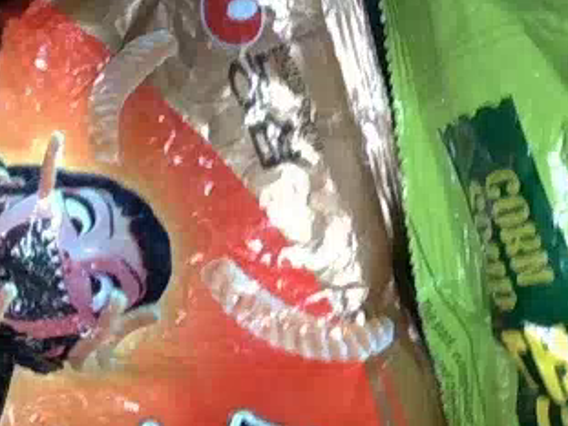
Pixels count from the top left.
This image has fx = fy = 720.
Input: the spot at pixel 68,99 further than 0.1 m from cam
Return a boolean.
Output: True
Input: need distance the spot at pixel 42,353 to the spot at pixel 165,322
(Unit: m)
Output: 0.029
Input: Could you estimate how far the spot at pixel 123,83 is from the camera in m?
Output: 0.151
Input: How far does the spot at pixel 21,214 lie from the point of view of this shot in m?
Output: 0.157
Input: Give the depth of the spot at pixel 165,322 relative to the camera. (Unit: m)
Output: 0.158
